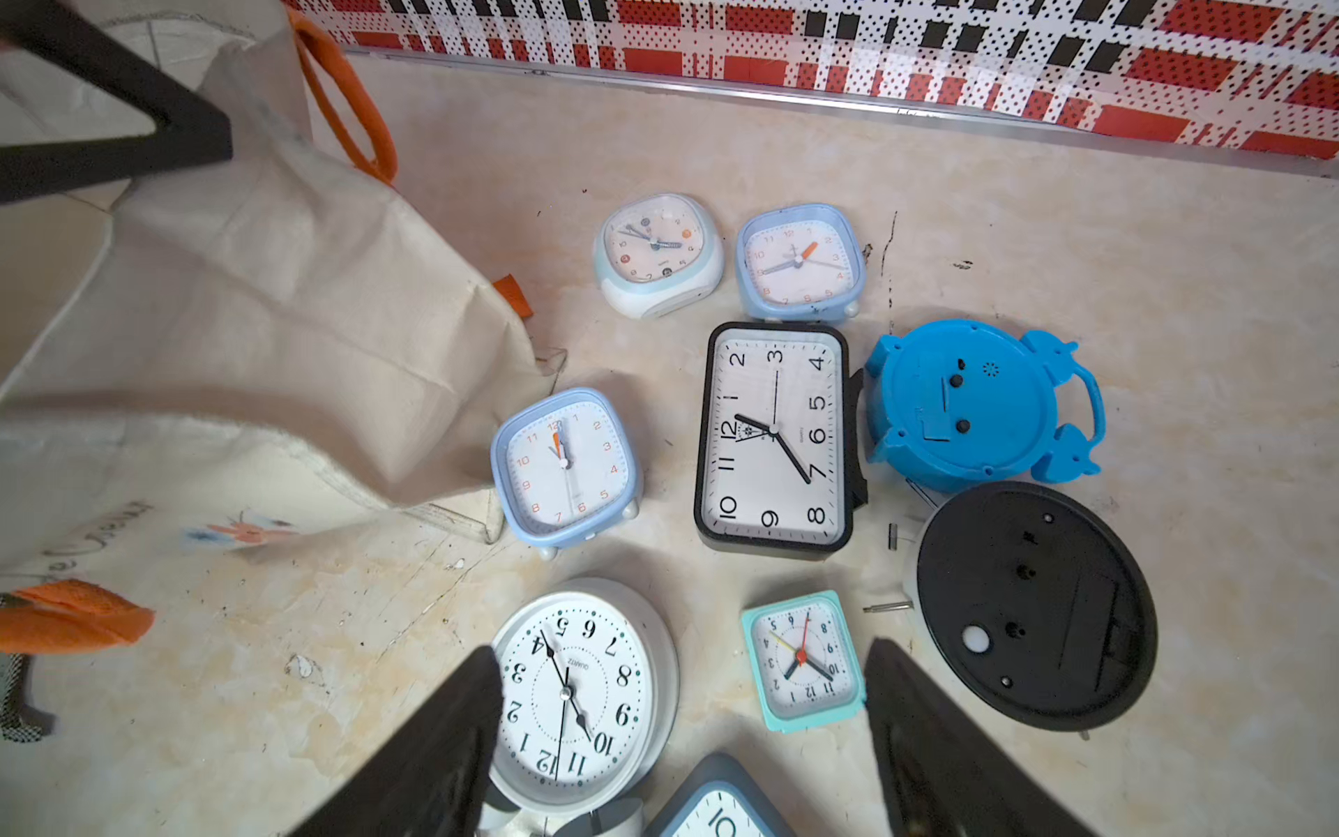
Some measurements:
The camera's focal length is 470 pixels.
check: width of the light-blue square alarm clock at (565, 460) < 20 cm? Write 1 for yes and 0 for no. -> 1
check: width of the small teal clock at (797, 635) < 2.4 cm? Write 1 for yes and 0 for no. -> 0
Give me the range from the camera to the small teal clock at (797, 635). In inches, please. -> 11.0 in from the camera.
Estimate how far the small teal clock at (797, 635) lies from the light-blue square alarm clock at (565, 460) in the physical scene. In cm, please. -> About 17.8 cm.
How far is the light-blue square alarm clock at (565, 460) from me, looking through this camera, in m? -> It's about 0.317 m away.
